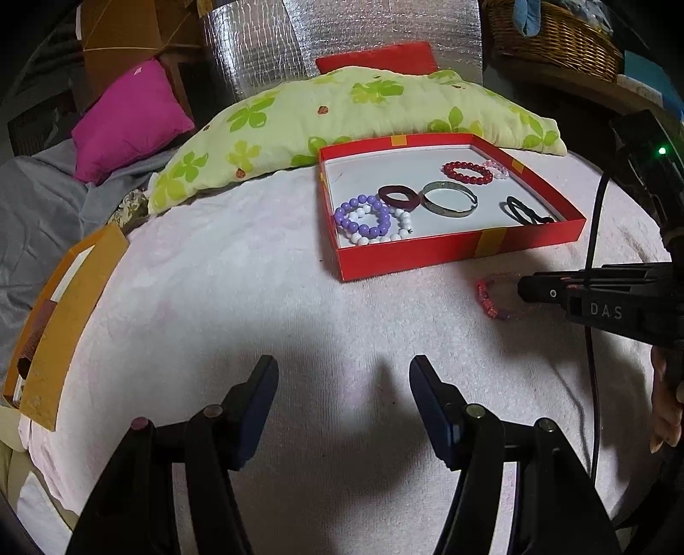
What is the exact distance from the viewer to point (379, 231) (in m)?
0.23

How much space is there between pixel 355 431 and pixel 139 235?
0.50 meters

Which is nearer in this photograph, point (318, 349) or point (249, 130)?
point (318, 349)

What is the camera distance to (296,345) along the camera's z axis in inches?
6.94

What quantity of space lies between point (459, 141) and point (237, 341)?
0.44 meters

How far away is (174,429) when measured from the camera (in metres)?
0.07

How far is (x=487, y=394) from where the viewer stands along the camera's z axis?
131 millimetres

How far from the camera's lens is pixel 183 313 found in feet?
0.70

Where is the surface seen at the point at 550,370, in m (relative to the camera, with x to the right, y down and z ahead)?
(0.138, 0.051, 0.128)

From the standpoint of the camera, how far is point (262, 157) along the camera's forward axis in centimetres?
37.6

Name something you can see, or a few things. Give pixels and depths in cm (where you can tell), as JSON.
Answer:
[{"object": "wicker basket", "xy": [551, 33]}, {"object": "green flowered pillow", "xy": [342, 111], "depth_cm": 35.3}, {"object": "magenta cushion", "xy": [128, 115]}, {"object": "red tray", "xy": [449, 252], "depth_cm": 19.3}]

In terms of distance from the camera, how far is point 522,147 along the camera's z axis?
0.38 meters

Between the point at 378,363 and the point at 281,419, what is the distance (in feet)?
0.23

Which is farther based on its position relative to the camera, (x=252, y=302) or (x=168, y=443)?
(x=252, y=302)

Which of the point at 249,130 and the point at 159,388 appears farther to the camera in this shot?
the point at 249,130

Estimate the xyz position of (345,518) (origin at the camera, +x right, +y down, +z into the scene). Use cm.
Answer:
(0.2, 12.0, 10.1)

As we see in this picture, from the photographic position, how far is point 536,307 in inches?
6.31

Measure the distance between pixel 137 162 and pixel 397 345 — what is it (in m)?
0.77
